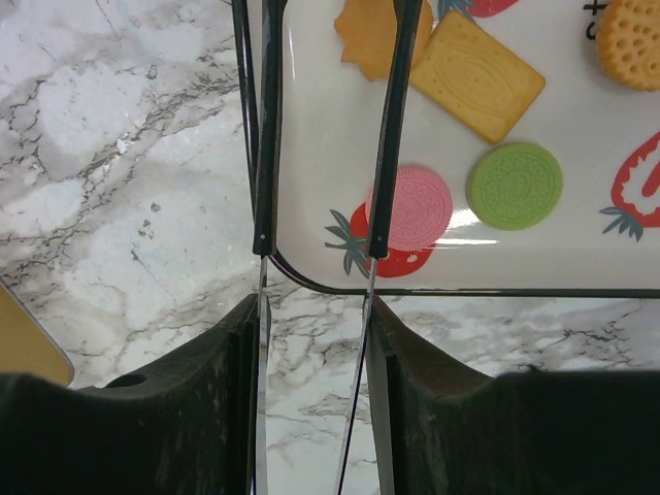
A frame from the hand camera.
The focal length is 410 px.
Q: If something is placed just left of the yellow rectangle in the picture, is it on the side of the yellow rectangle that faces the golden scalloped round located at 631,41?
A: no
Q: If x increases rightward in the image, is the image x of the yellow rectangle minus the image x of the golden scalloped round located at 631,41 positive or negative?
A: negative
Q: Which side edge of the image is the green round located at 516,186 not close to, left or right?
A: left
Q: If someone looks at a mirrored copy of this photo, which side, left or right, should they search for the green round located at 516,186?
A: left
